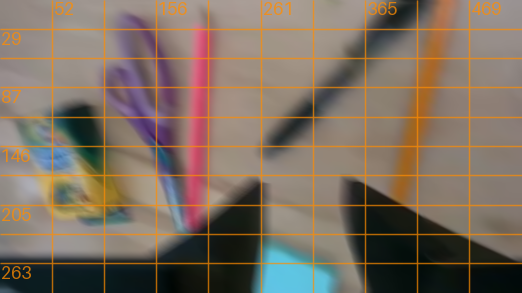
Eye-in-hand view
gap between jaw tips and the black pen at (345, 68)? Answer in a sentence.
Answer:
The black pen at (345, 68) is 102 mm away.
